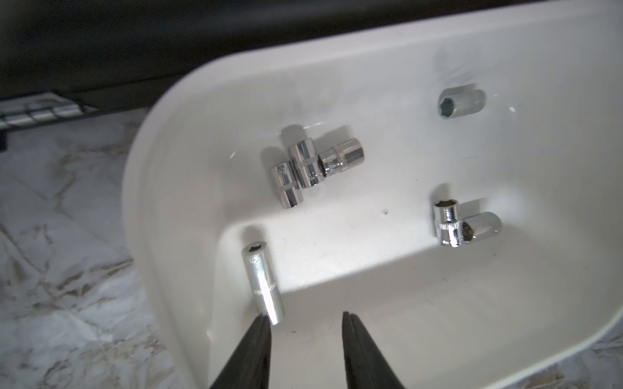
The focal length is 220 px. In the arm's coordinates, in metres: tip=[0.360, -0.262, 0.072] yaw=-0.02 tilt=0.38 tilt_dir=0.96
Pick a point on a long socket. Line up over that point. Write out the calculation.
Long socket: at (262, 283)
Where the gripper would land: (289, 267)
Gap right in the picture ≈ -0.018 m
Gap up in the picture ≈ -0.004 m
Picture right, in the arm's axes = (cos(yaw), sin(yaw)) = (cos(-0.02), sin(-0.02)) = (1.000, -0.020)
Picture up, in the arm's axes = (-sin(yaw), cos(yaw)) = (0.020, 1.000)
Move = gap right · picture right + gap up · picture up = -0.018 · (1.000, -0.020) + (-0.004) · (0.020, 1.000) = (-0.018, -0.004) m
New position = tip + move = (0.360, -0.262) + (-0.018, -0.004) = (0.342, -0.266) m
Length of the move = √((-0.018)² + (-0.004)²) = 0.018 m
Lined up before moving (within 0.02 m)? 0.018 < 0.02, so yes
